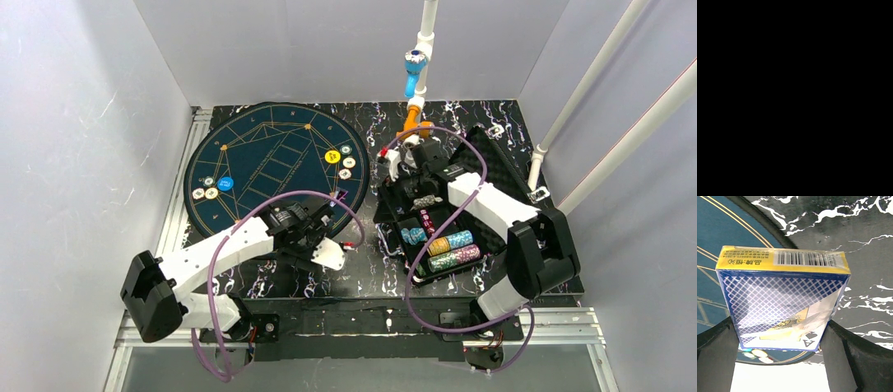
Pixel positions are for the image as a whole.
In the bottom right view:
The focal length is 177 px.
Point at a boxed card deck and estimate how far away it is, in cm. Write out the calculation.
Pixel: (782, 302)
Opposite edges: (724, 296), (837, 302)
Apparent size = √((837 - 724)² + (302 - 296)²) = 113 px
Actual size ≈ 6.3 cm
Depth = focal length · actual size / apparent size = 177 · 6.3 / 113 = 9.9 cm
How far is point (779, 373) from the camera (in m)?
0.572
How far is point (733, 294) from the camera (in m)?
0.096
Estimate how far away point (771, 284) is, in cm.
8.9
